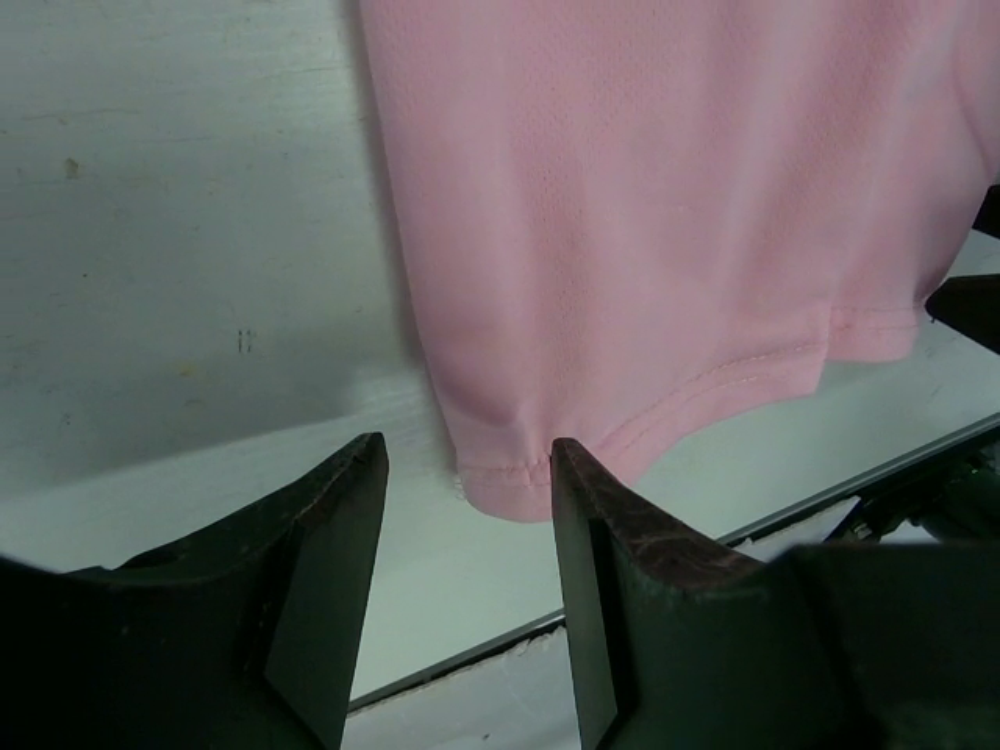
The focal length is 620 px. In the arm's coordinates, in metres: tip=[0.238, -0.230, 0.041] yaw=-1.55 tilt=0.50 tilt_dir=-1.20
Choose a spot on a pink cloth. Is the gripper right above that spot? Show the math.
Pink cloth: at (672, 203)
Spot straight below the gripper: (440, 410)
Gap right in the image ≈ 0.063 m
Gap up in the image ≈ 0.045 m
Image right, in the arm's axes = (cos(yaw), sin(yaw)) = (cos(-1.55), sin(-1.55)) = (0.021, -1.000)
Image up, in the arm's axes = (-sin(yaw), cos(yaw)) = (1.000, 0.021)
Move = gap right × image right + gap up × image up = 0.063 × (0.021, -1.000) + 0.045 × (1.000, 0.021) = (0.046, -0.062) m
Target = tip + move = (0.238, -0.230) + (0.046, -0.062) = (0.284, -0.292) m
Length of the move = √(0.046² + (-0.062)²) = 0.077 m
Lined up (within 0.02 m)? 0.077 ≥ 0.02, so no
